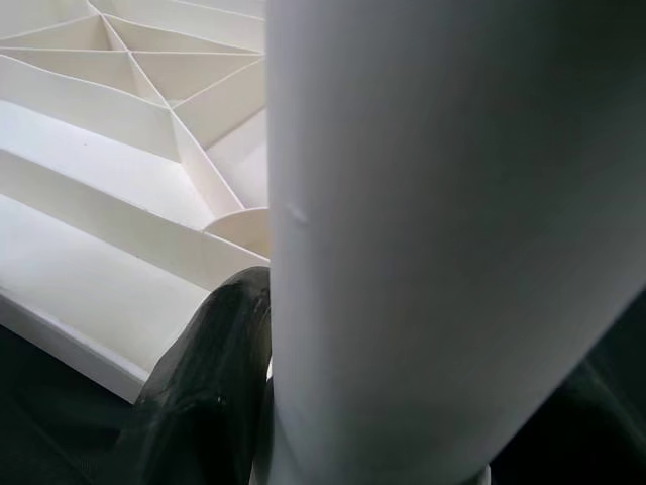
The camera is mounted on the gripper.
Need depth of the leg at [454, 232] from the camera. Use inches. 1.7 in.
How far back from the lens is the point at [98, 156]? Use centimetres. It's roughly 20.3 cm from the lens.
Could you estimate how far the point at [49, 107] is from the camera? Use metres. About 0.219 m from the camera.
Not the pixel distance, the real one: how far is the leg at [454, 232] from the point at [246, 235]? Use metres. The distance is about 0.115 m.
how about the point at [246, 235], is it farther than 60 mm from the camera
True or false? True.
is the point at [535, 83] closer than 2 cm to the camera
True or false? False.
